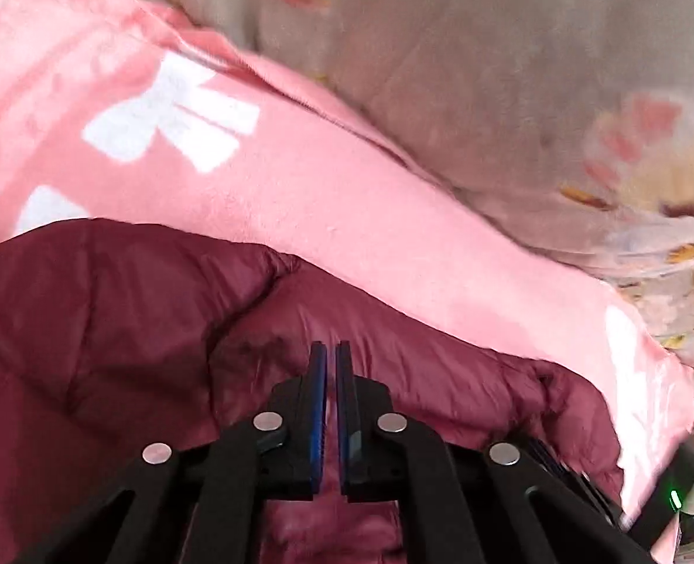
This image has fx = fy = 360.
- So how far is the surface at (467,251) from the surface at (330,192) in centimeters? Leave out the unit.
= 13.1
- Give the depth of the pink blanket at (332,204) relative to the camera. Report lengths in centimeters. Leave out the unit.
= 23.2
- How distant is the maroon quilted puffer jacket at (68,334) from the surface at (109,117) in centimeters? Leave out the unit.
= 13.3
- Between the surface at (75,411) and the surface at (330,192), which is nearer the lens?
= surface at (75,411)
- Camera-to-surface at (467,251) range in centimeters? Leave out the unit.
= 29.1
